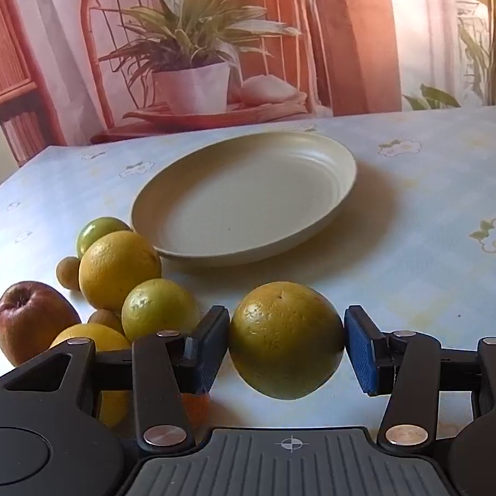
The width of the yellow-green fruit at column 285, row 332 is 39 mm.
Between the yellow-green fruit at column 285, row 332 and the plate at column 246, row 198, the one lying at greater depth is the plate.
